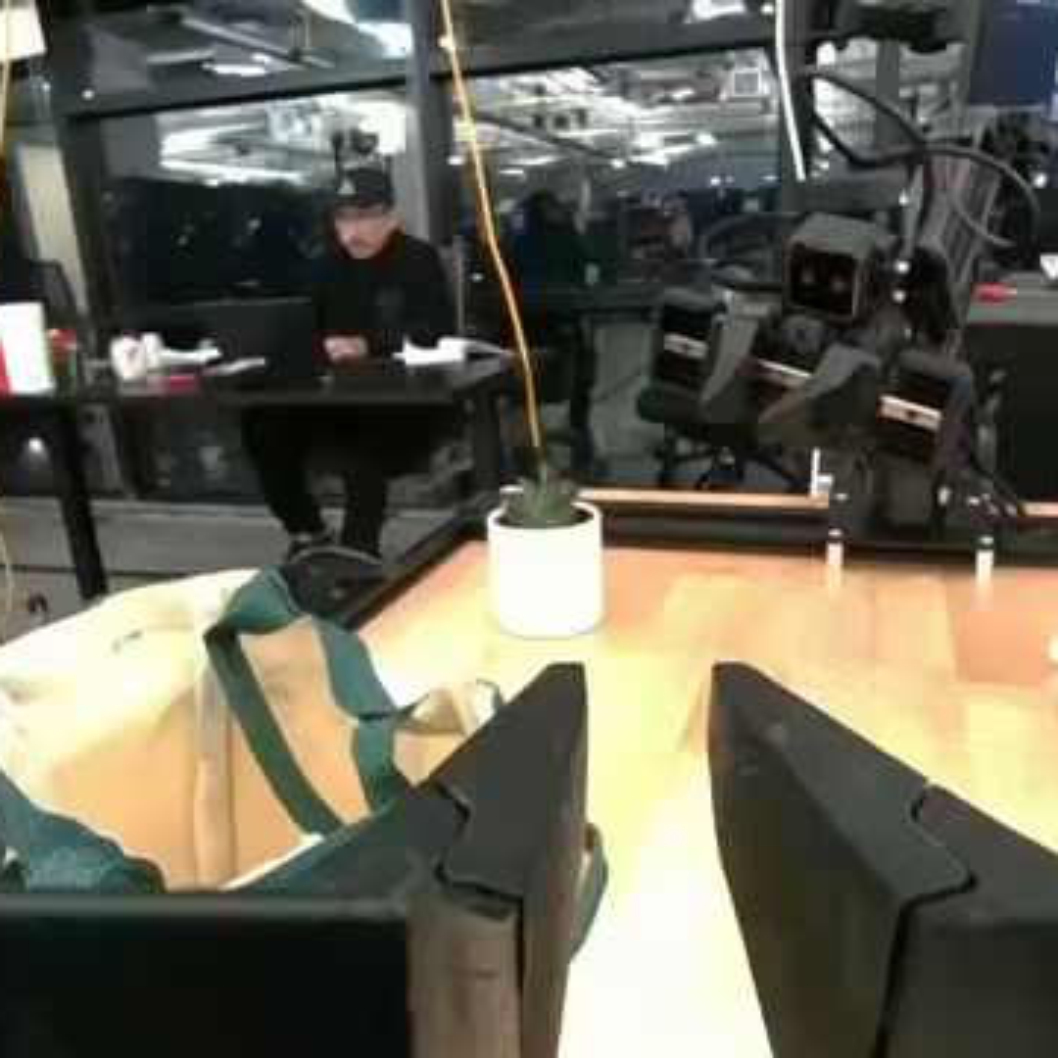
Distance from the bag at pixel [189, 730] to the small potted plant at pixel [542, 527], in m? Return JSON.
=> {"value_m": 0.340}
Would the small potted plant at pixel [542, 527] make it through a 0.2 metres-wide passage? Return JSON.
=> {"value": true}
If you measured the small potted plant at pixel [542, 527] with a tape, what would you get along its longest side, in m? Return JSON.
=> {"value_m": 0.116}
